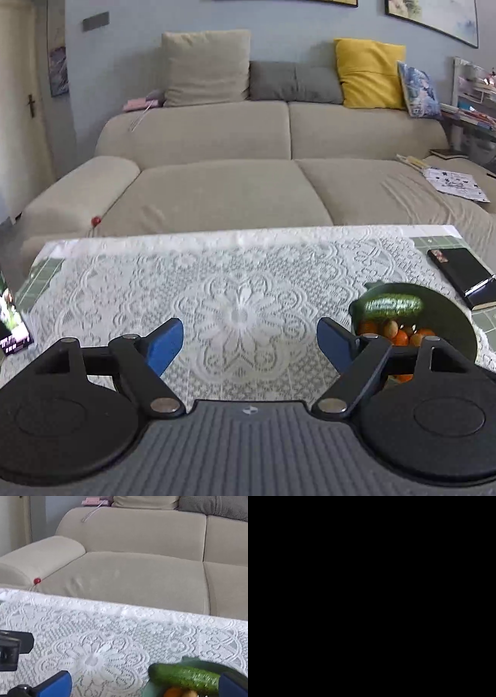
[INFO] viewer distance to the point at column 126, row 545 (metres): 1.411
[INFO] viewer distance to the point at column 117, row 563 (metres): 1.136
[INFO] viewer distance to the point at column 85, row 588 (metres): 0.888
